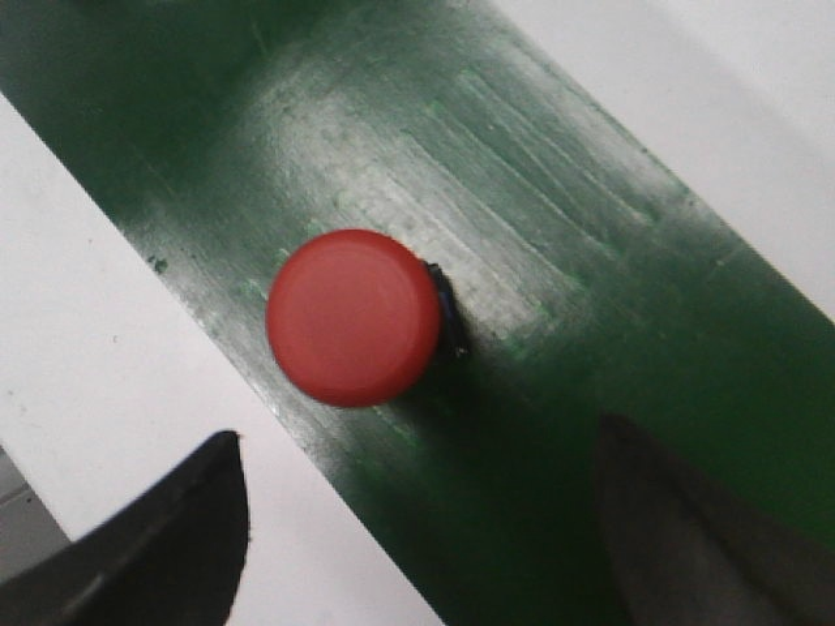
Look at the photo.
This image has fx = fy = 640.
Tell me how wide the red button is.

Roughly 3.6 centimetres

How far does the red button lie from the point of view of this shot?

Roughly 12.9 centimetres

